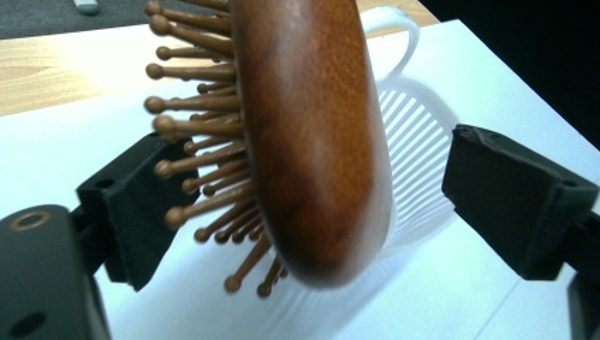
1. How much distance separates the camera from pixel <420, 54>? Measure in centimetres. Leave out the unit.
40.4
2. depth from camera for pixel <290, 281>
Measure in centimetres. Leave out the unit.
20.8
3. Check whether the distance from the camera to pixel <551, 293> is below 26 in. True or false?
True.
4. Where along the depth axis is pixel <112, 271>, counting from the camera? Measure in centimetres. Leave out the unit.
7.3
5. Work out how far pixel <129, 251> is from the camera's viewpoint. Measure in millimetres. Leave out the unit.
72
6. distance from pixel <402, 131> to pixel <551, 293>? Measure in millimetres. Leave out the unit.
205
